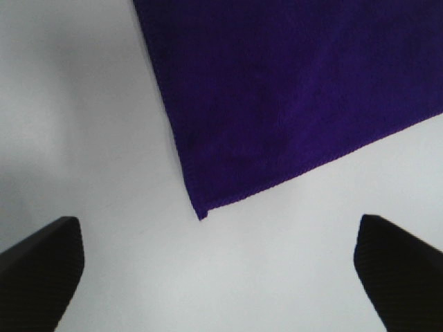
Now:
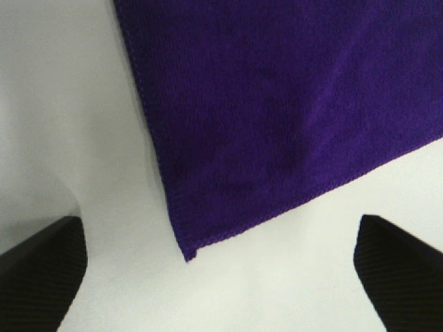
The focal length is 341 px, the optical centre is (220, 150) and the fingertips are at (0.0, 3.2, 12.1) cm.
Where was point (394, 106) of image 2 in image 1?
[375, 92]
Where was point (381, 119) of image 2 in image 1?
[364, 103]
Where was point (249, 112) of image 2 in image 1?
[246, 99]
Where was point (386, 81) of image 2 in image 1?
[366, 71]
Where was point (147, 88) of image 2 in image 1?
[165, 81]
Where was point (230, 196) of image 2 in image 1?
[233, 168]
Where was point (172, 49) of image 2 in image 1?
[182, 51]
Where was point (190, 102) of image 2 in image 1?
[197, 92]
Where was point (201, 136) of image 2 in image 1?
[207, 119]
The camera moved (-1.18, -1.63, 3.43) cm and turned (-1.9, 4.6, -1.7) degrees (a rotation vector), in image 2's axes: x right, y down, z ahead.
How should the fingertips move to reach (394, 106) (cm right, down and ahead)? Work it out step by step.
In image 1: (375, 92)
Lens distortion: small
Without the rotation = (375, 92) rotated by (1.9, -4.6, 1.7) degrees = (346, 86)
Shift in x = 346 − 394 = -48 px
Pixels from centre = 346 − 220 = 126 px
Depth = (focal length × move right − pixels from centre × move ahead) / shift = (341 × (-1.18) − 126 × 3.43) / (-48) = (-402.38 − 432.18) / (-48) = -834.56 / (-48) = 17.4 cm
Right of the camera = (x − centre x) × depth / focal length = (394 − 220) × 17.4 / 341 = 8.9 cm
Down from the camera = (y − centre y) × depth / focal length = (106 − 150) × 17.4 / 341 = -2.2 cm
Offset = (right, down, depth) − fingertips = (8.9, -2.2, 17.4) − (0.0, 3.2, 12.1) = (8.9, -5.4, 5.3) cm
Would closing now pinch that exact spot? no
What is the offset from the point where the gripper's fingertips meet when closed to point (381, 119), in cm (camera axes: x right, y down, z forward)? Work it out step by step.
In image 1: (364, 103)
Lens distortion: small
Without the rotation = (364, 103) rotated by (1.9, -4.6, 1.7) degrees = (335, 97)
Shift in x = 335 − 381 = -46 px
Pixels from centre = 335 − 220 = 115 px
Depth = (focal length × move right − pixels from centre × move ahead) / shift = (341 × (-1.18) − 115 × 3.43) / (-46) = (-402.38 − 394.45) / (-46) = -796.83 / (-46) = 17.3 cm
Right of the camera = (x − centre x) × depth / focal length = (381 − 220) × 17.3 / 341 = 8.2 cm
Down from the camera = (y − centre y) × depth / focal length = (119 − 150) × 17.3 / 341 = -1.6 cm
Offset = (right, down, depth) − fingertips = (8.2, -1.6, 17.3) − (0.0, 3.2, 12.1) = (8.2, -4.8, 5.2) cm
Would closing now pinch that exact spot? no
